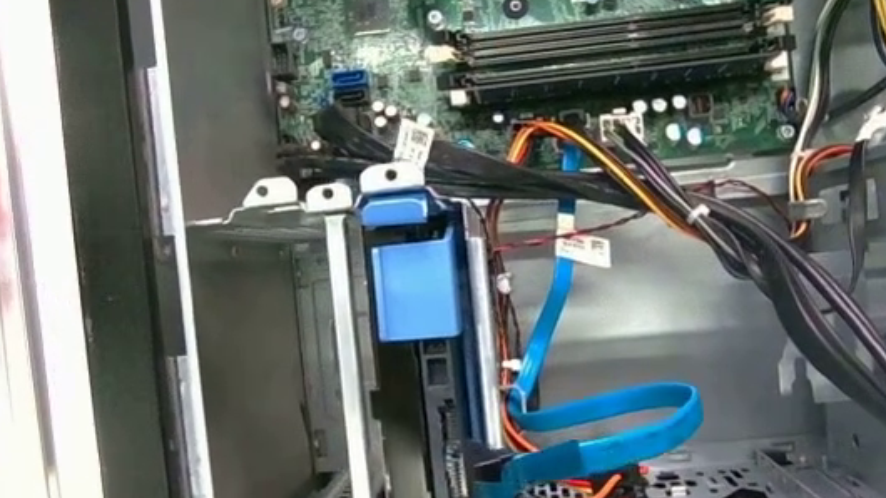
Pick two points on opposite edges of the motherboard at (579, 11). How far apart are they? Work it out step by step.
Actual span ≈ 24.1 cm
Opposite edges: (268, 11), (788, 11)
Apparent span = 788 - 268 = 520 px
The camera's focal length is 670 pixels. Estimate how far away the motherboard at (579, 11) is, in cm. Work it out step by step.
Distance from the camera = focal length * actual span / apparent span = 670 * 24.1 / 520 = 31.1 cm
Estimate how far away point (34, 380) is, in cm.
36.0
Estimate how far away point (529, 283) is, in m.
0.336
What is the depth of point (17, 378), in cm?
36.1
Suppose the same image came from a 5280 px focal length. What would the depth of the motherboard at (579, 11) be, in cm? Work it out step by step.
Distance from the camera = focal length * actual span / apparent span = 5280 * 24.1 / 520 = 244.7 cm
